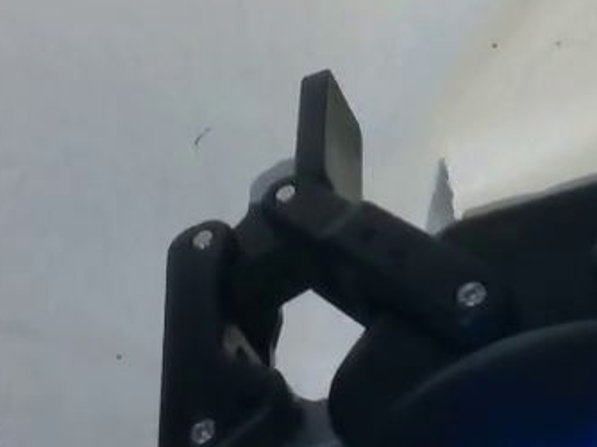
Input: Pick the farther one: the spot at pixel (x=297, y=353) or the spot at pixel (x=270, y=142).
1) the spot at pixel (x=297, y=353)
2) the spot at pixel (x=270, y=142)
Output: 1)
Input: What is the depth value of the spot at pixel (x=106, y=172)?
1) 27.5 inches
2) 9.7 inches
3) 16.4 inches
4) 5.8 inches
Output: 1)
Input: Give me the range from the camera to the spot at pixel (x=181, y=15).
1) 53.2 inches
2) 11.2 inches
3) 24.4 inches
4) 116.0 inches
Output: 3)
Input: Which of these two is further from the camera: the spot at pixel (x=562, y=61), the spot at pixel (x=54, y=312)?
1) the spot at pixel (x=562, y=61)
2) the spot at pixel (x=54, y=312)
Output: 2)
